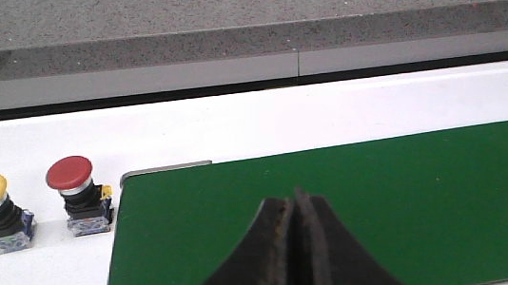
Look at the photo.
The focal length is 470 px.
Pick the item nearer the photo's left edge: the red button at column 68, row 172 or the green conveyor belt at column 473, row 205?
the red button

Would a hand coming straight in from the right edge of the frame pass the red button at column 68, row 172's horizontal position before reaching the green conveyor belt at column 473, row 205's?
no

